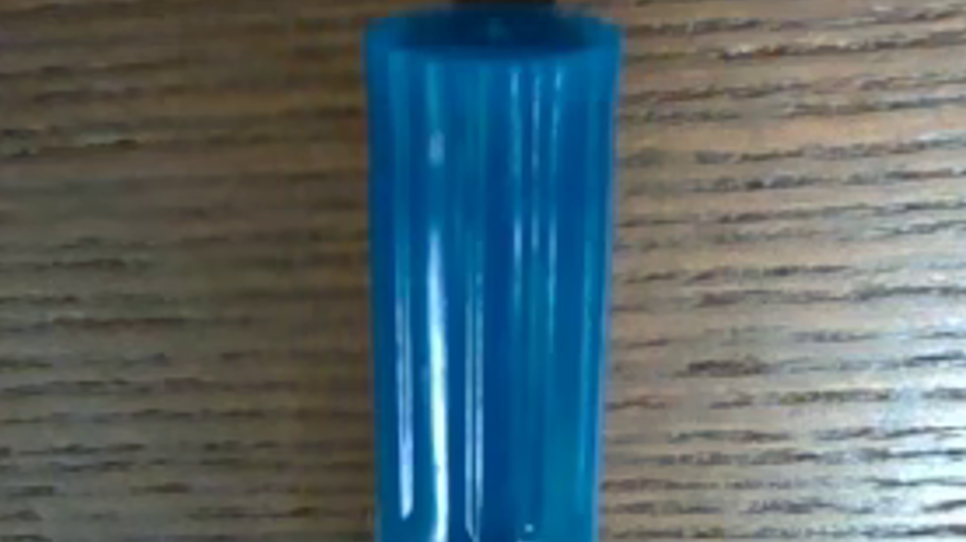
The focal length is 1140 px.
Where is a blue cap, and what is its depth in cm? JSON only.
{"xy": [488, 71], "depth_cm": 6.1}
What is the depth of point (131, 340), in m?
0.083
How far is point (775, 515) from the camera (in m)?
0.088
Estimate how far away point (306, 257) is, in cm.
7.9
